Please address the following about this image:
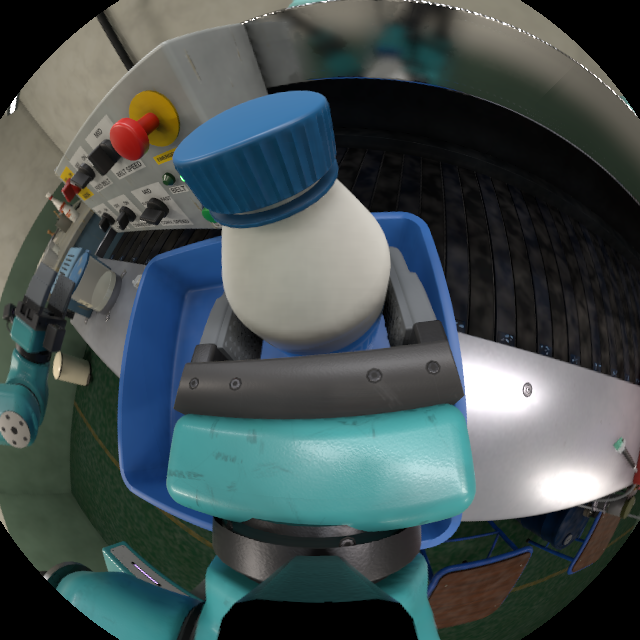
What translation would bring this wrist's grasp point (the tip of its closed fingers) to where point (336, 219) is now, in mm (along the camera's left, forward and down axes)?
(-6, -73, -5)

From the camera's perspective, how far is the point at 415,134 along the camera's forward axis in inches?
16.20

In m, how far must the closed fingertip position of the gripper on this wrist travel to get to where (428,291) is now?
0.131

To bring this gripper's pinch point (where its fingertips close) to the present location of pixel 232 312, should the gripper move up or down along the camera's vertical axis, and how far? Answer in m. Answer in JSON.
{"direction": "down", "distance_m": 0.018}

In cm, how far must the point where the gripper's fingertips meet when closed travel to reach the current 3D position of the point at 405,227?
15.4

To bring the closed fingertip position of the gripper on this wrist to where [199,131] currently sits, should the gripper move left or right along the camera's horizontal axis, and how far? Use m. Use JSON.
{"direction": "left", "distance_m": 0.028}

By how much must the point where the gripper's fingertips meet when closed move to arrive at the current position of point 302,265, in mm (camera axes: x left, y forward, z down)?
(3, -71, 7)

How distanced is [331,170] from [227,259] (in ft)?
0.134

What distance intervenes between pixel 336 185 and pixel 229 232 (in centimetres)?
3.3

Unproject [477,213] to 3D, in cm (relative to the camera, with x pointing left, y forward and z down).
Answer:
(-31.6, 34.5, -21.4)

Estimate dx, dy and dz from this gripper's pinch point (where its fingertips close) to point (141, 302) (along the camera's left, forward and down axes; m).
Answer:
(0.243, 0.115, -0.002)

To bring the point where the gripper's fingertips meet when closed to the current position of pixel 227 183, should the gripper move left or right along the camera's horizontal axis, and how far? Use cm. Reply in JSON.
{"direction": "left", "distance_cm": 1.6}

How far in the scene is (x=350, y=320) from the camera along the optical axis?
0.247 feet

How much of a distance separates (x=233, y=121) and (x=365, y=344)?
11.3 cm

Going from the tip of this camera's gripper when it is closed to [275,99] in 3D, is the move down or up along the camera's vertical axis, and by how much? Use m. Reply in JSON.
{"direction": "up", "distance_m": 0.032}

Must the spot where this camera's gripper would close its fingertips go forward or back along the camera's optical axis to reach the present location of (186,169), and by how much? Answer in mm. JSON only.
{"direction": "back", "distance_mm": 97}

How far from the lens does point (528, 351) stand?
227 mm

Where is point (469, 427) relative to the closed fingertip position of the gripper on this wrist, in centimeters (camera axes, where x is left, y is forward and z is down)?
(-18.5, 8.6, 15.4)

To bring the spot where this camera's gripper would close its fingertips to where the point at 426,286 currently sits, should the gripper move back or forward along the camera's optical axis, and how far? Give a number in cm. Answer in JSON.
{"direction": "forward", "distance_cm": 7.9}

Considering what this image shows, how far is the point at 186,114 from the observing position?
95 mm
